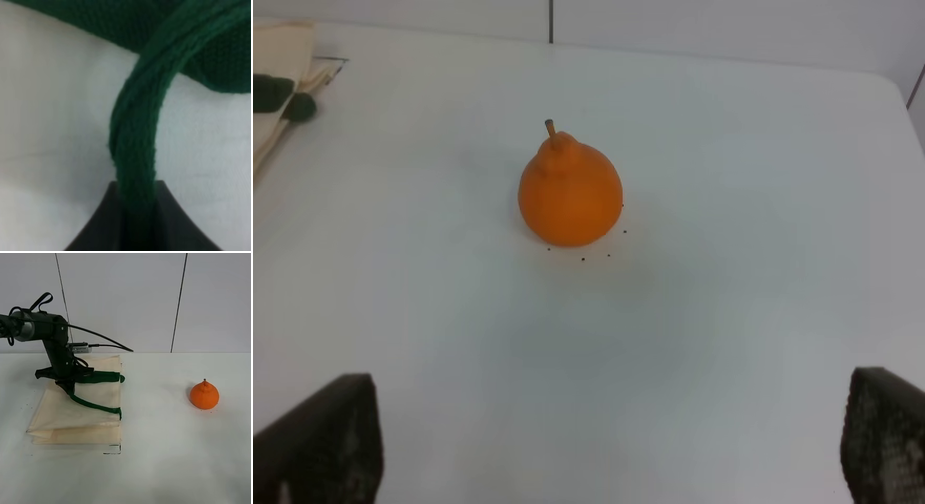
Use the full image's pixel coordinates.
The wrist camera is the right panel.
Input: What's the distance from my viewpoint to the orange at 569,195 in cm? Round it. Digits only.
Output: 41
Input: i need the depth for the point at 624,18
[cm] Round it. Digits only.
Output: 64
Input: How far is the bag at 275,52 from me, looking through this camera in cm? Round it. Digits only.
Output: 60
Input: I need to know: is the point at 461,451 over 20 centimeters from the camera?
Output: Yes
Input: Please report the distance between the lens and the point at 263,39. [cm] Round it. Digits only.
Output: 61
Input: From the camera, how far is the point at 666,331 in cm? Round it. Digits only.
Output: 40
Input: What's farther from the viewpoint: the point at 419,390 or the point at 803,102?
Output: point at 803,102
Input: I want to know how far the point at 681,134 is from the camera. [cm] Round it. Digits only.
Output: 56
